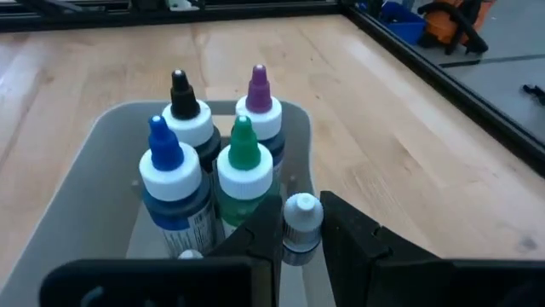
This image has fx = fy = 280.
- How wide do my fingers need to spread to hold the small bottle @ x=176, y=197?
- 32 millimeters
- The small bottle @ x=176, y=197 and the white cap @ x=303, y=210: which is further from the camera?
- the small bottle
